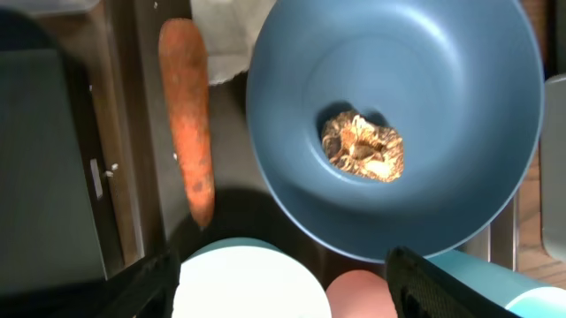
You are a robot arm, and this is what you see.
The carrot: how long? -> 5.1 inches
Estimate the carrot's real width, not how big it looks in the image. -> 0.9 inches
